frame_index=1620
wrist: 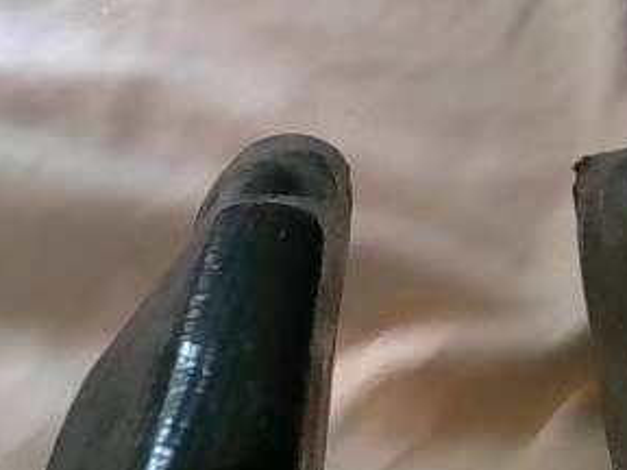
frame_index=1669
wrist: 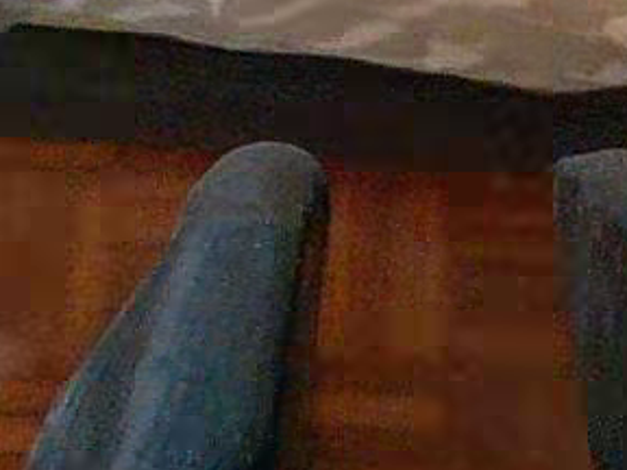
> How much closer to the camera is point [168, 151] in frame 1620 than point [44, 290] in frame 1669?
0.495 m
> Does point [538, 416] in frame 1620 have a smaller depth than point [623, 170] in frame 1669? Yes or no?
No
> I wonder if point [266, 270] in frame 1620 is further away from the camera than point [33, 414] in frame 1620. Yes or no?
No
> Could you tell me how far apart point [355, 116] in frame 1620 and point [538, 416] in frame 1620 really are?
0.088 m
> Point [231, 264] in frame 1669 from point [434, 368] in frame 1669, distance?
0.632 m
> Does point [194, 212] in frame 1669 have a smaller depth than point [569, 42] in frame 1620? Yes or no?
Yes
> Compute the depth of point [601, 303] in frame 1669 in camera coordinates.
0.085 m
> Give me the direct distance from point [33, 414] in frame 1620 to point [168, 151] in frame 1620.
0.064 m
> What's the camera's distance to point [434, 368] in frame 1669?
0.687 m
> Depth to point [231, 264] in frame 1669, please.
0.071 m
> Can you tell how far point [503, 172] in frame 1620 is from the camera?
0.212 m
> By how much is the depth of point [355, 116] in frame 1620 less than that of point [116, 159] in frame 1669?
0.490 m
